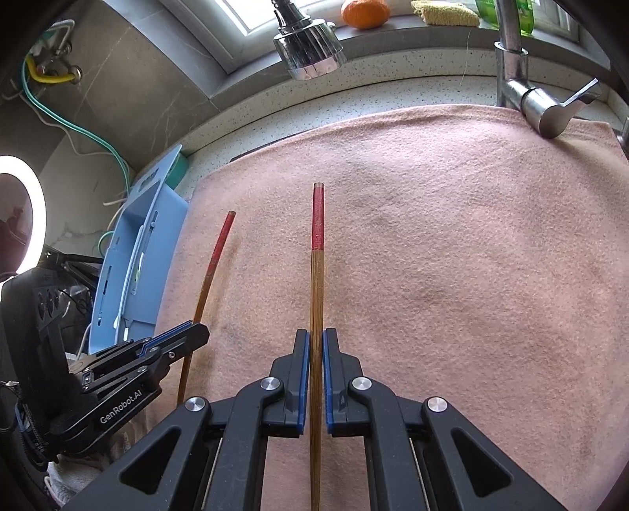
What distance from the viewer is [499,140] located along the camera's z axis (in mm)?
128

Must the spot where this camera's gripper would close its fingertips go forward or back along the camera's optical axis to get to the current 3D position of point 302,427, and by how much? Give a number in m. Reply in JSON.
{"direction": "back", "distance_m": 0.066}

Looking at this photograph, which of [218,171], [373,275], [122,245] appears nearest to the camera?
[373,275]

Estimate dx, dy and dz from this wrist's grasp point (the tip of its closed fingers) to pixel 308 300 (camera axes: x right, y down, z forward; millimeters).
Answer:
(-6, -19, 31)

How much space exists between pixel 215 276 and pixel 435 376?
191 mm

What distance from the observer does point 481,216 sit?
0.12 metres

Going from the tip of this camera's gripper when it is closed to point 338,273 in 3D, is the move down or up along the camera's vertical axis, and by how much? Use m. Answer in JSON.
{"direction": "up", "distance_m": 0.036}

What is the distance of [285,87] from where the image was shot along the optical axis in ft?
0.98

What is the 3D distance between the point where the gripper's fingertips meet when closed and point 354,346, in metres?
0.02

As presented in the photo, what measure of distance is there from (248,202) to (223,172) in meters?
0.09

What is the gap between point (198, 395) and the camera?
0.567 ft

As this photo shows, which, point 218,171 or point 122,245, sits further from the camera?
point 122,245

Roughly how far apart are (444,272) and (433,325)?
1.23 inches

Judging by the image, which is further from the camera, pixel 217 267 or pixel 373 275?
pixel 217 267

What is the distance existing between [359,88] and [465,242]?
0.31 metres

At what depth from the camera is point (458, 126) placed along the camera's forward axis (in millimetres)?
150

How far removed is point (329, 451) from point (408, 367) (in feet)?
0.23

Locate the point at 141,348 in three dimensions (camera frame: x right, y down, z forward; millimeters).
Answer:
(-141, 61, 153)

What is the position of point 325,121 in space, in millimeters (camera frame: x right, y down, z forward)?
(13, -206, 284)

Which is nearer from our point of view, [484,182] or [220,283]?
[484,182]

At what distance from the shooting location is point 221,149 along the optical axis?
381 millimetres

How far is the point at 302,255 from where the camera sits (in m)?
0.17

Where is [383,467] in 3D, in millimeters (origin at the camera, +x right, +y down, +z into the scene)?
(16, 46, 42)

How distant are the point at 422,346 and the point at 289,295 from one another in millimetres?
94

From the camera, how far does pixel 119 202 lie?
0.46 m

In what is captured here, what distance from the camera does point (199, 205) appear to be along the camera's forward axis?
26.2 centimetres

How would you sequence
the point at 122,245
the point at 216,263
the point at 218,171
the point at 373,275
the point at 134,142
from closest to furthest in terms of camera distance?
the point at 373,275 → the point at 216,263 → the point at 218,171 → the point at 122,245 → the point at 134,142
